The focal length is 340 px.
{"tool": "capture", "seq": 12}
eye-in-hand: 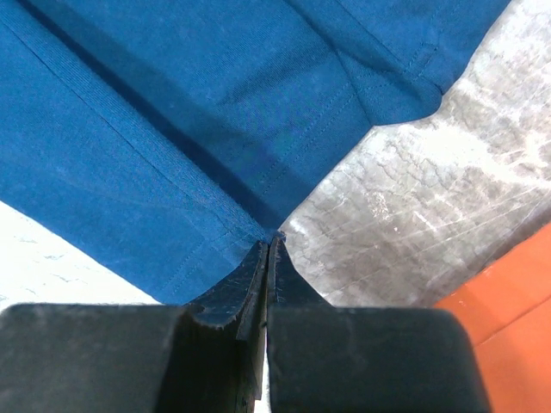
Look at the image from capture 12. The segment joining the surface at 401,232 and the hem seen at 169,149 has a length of 138 millimeters.
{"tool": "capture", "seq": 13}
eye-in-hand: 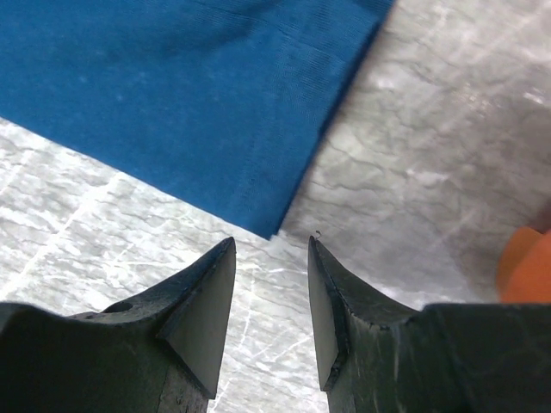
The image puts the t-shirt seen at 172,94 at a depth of 150 millimeters.
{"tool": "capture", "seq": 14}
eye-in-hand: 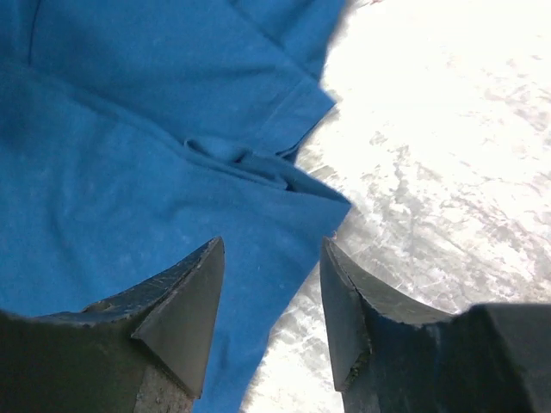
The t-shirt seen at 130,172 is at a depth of 225 millimeters.
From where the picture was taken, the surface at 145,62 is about 210 millimeters away.
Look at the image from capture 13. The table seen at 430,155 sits 144 millimeters from the camera.
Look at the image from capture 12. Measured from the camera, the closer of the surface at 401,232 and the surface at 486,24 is the surface at 486,24.
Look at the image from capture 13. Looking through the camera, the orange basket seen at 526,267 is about 127 millimeters away.
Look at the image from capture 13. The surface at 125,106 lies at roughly 156 millimeters from the camera.
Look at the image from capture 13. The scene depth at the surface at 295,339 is 207 millimeters.
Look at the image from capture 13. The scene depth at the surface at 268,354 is 217 millimeters.
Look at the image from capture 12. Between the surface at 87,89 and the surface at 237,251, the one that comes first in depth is the surface at 87,89.
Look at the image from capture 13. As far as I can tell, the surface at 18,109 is 166 millimeters from the camera.
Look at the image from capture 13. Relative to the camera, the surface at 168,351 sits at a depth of 67 millimeters.
